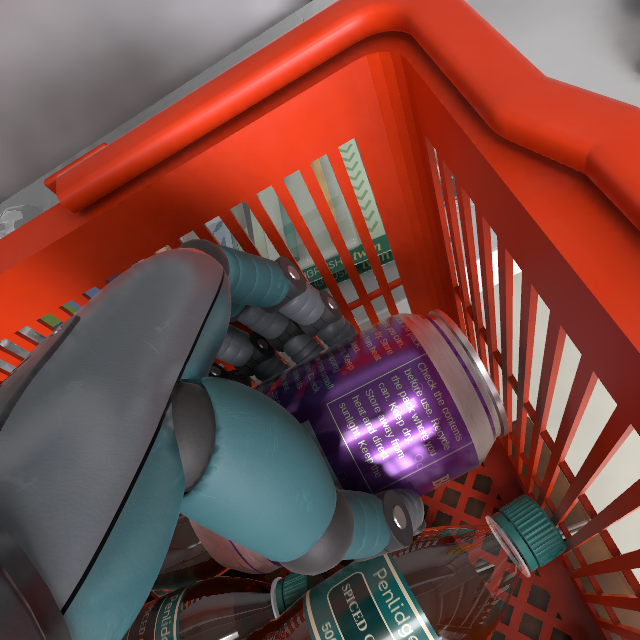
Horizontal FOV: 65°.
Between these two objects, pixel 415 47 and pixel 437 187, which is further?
pixel 437 187

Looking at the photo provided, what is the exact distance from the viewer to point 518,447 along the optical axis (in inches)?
10.09

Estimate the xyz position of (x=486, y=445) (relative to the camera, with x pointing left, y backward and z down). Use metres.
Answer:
(-0.058, -0.174, 0.044)

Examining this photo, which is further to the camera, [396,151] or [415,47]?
[396,151]

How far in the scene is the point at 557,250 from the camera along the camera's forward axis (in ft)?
0.357

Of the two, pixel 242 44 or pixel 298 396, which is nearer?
pixel 298 396

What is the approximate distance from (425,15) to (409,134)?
0.146 ft

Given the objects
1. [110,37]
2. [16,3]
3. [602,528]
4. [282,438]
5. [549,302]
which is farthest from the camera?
[110,37]

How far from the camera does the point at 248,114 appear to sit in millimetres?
174

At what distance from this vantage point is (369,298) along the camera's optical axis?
0.257m

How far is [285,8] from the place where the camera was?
27.87 inches

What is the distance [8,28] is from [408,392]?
73.3 cm

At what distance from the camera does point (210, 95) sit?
16.8 centimetres

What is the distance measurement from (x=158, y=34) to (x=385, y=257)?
0.503 meters

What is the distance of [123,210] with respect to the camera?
0.602 ft

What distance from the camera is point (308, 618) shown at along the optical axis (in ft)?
0.768

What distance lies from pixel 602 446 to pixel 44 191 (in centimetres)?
77.7

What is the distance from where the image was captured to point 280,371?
0.704ft

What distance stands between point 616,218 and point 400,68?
0.090 metres

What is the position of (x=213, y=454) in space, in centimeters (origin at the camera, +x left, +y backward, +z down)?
(2.0, -9.5, 2.6)

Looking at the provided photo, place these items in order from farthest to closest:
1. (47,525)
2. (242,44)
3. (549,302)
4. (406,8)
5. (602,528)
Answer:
1. (242,44)
2. (602,528)
3. (406,8)
4. (549,302)
5. (47,525)

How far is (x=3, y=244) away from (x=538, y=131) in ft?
0.643

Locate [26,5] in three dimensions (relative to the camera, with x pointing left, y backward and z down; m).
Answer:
(0.360, -0.611, -0.386)
